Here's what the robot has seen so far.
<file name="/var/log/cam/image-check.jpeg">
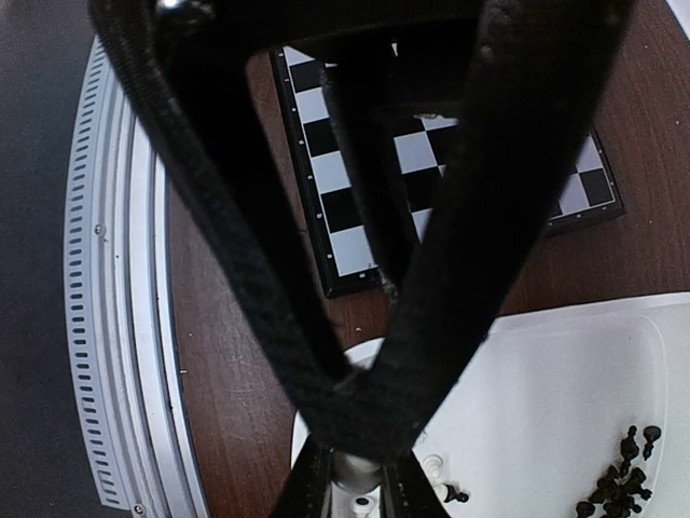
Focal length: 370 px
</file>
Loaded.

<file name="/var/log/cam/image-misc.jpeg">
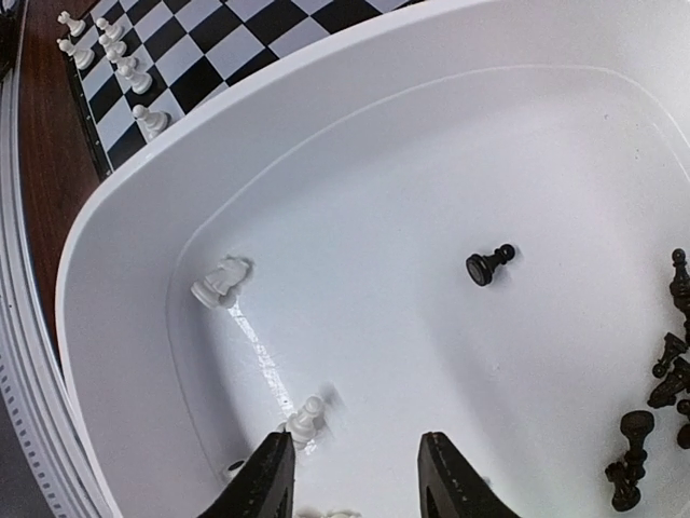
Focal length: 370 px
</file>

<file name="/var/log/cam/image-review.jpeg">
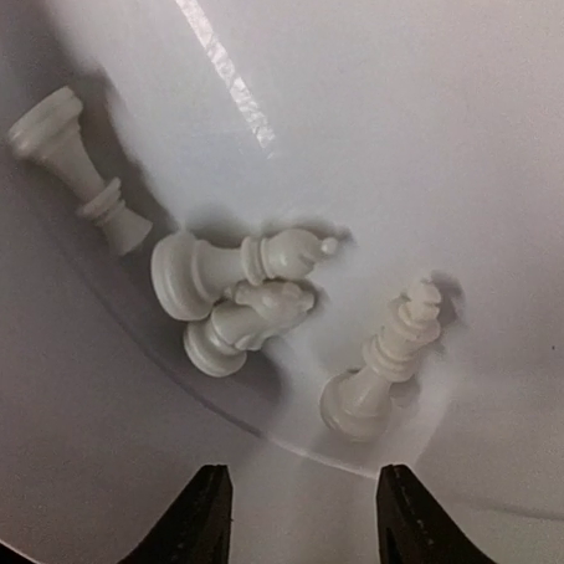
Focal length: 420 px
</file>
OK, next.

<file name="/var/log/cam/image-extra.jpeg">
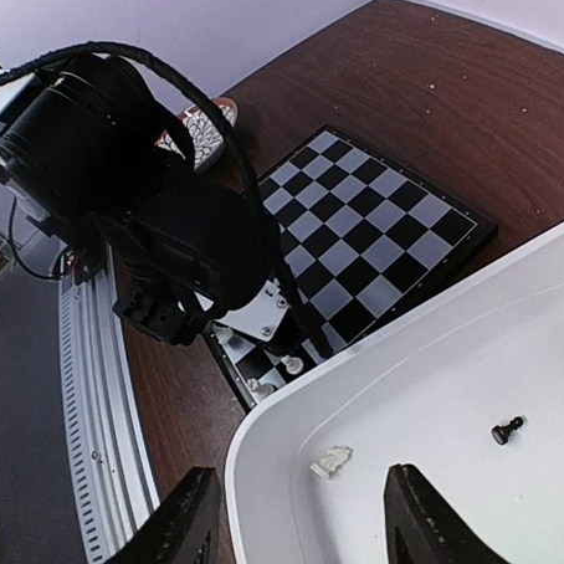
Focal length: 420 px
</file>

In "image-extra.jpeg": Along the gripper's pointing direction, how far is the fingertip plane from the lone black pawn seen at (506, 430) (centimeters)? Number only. 13
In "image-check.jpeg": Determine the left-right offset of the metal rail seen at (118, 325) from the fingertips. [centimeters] left: 21
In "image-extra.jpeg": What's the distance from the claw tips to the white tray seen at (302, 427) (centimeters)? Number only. 23
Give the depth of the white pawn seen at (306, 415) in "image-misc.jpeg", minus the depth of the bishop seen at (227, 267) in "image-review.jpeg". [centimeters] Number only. 8
